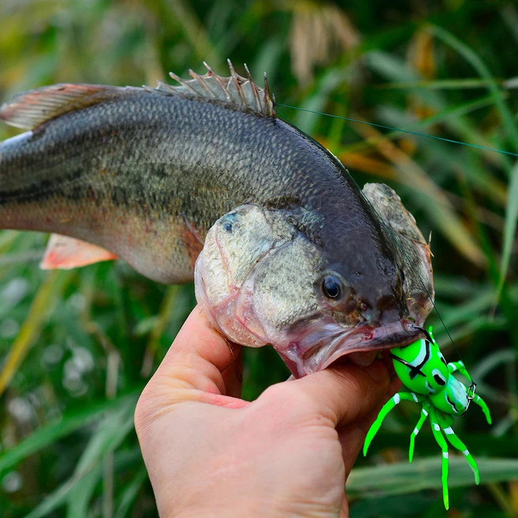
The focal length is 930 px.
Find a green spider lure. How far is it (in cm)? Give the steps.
Position in the image: (433, 399)
Endpoints: (423, 329), (449, 505)
Span in pixels = √((449 − 423)² + (505 − 329)²) = 178 px
True span ≈ 8.0 cm
Distance from the camera = focal length × true span ÷ span in pixels = 930 × 8.0 ÷ 178 = 41.8 cm
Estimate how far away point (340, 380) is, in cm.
41.9
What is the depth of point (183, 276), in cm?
53.9
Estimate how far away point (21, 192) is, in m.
0.566
